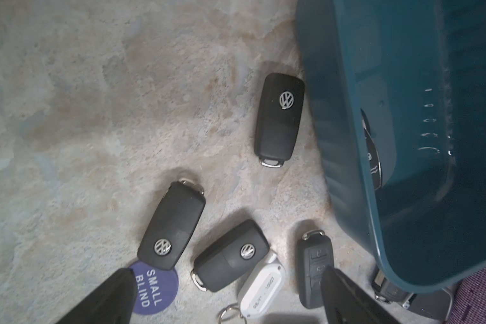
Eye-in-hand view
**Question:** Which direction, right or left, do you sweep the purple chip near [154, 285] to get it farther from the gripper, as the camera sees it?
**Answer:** left

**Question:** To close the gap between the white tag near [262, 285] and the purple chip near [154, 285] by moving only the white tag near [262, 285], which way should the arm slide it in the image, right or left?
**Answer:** left

